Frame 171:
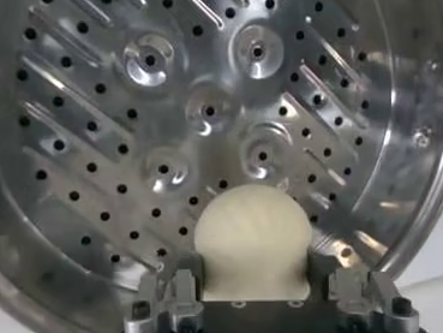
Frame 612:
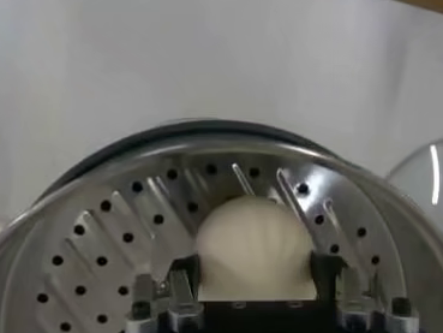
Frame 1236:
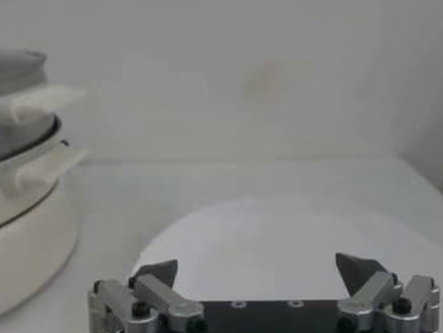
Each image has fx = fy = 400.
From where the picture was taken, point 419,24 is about 65.2 cm away.
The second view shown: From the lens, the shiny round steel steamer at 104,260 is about 26.0 cm away.
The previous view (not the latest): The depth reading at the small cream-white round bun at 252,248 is 22.4 cm.
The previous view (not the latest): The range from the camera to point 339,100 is 39.8 cm.
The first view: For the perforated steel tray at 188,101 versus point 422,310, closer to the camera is the perforated steel tray at 188,101.
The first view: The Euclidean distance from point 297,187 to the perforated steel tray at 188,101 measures 10.3 cm.
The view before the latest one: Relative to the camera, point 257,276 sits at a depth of 21.9 cm.
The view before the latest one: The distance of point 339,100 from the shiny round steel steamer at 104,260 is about 27.2 cm.
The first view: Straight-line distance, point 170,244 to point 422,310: 38.3 cm.
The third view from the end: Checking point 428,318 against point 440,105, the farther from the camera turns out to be point 428,318.
